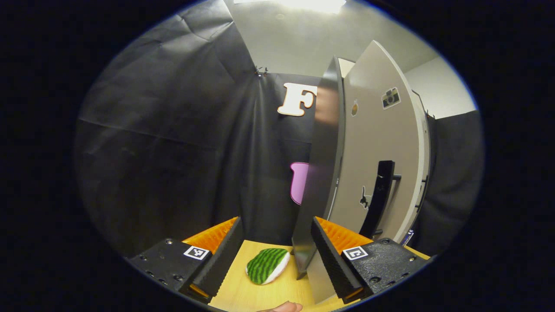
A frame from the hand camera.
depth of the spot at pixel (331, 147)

36.4 cm.

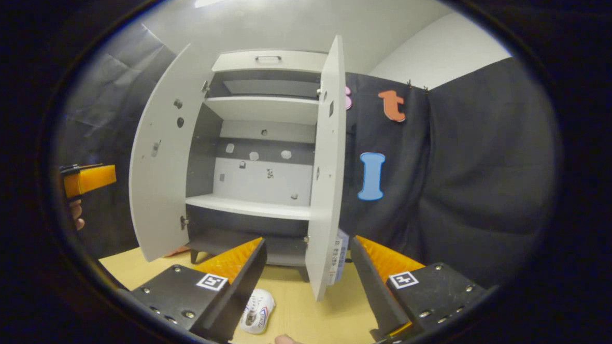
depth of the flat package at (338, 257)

51.9 cm.

